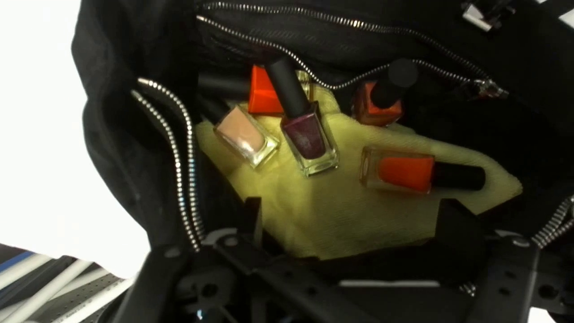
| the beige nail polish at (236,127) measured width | 1.0 inches. |
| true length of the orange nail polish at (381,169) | 3.3 inches. |
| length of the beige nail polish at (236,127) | 2.5 inches. |
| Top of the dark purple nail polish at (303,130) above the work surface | 2.3 inches. |
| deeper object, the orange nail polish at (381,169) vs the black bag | The orange nail polish. |
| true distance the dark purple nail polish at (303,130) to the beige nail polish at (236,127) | 2.1 inches. |
